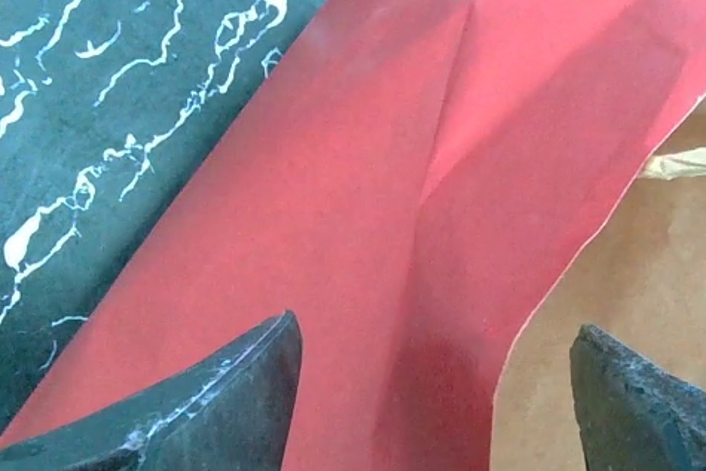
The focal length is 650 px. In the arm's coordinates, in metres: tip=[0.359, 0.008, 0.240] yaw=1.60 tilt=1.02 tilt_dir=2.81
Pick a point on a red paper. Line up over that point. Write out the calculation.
Red paper: at (418, 171)
Going straight down, the gripper lands at: (235, 306)
Gap right in the picture: about 0.019 m
Gap up in the picture: about 0.046 m
Picture right, in the arm's axes = (cos(yaw), sin(yaw)) = (cos(1.60), sin(1.60)) = (-0.029, 1.000)
Picture up, in the arm's axes = (-sin(yaw), cos(yaw)) = (-1.000, -0.029)
Move = gap right * picture right + gap up * picture up = 0.019 * (-0.029, 1.000) + 0.046 * (-1.000, -0.029) = (-0.047, 0.018) m
Target = tip + move = (0.359, 0.008) + (-0.047, 0.018) = (0.312, 0.026) m
Distance to move = sqrt((-0.047)^2 + 0.018^2) = 0.050 m
Already lined up (within 0.02 m)? 0.050 >= 0.02, so no
